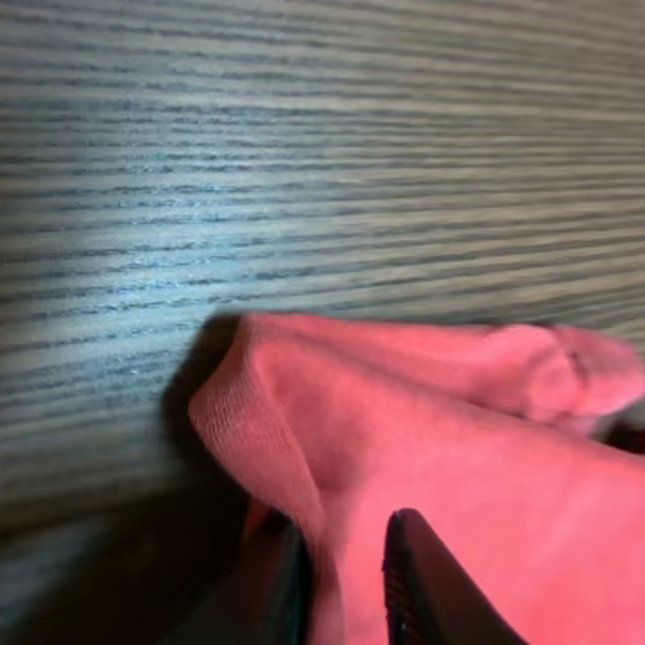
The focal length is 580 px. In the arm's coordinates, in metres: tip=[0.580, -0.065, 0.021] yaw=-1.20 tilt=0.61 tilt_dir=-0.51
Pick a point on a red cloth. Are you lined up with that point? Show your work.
Red cloth: pixel (493, 468)
Where the gripper would land, going straight down: (314, 505)
Error right in the picture ≈ 0.038 m
Error up in the picture ≈ 0.002 m
Picture right, in the arm's axes = (cos(yaw), sin(yaw)) = (cos(-1.20), sin(-1.20)) = (0.362, -0.932)
Picture up, in the arm's axes = (-sin(yaw), cos(yaw)) = (0.932, 0.362)
Move = error right × picture right + error up × picture up = 0.038 × (0.362, -0.932) + 0.002 × (0.932, 0.362) = (0.016, -0.035) m
Target = tip + move = (0.580, -0.065) + (0.016, -0.035) = (0.596, -0.100) m
Distance to move = √(0.016² + (-0.035)²) = 0.038 m
Lined up (within 0.02 m)? 0.038 ≥ 0.02, so no
